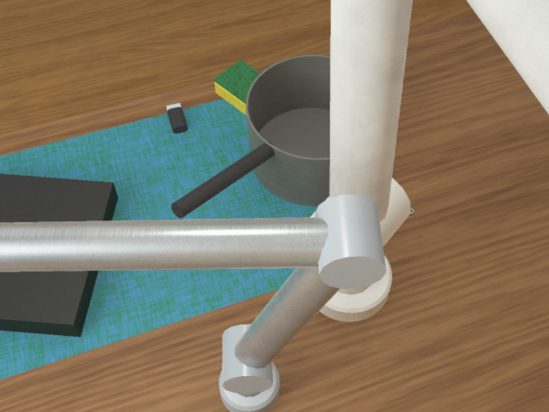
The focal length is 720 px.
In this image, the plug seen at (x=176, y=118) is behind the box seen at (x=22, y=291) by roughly 19.7 cm.
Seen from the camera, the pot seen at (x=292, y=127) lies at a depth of 113.7 cm.
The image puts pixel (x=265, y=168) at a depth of 103.1 cm.
